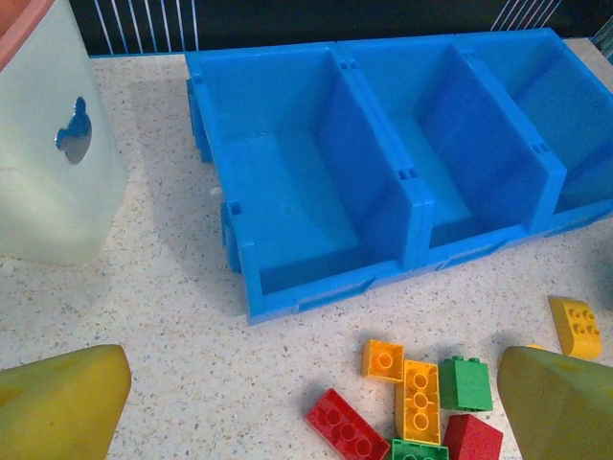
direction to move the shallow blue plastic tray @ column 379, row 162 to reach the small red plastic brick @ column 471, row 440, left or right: right
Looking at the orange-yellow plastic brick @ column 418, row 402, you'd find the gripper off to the left in this shot.
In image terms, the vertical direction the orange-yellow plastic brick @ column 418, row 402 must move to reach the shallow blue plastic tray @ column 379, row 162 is up.
